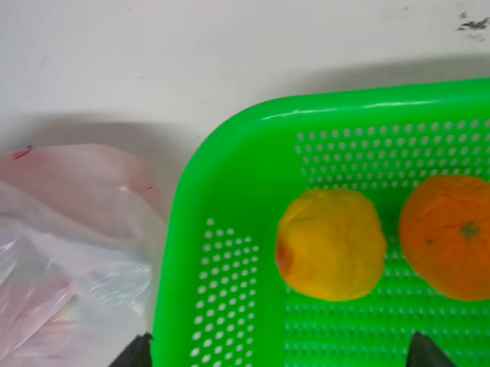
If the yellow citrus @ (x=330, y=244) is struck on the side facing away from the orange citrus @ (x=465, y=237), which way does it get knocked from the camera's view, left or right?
right
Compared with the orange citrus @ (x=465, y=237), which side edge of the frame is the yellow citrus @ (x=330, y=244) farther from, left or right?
right
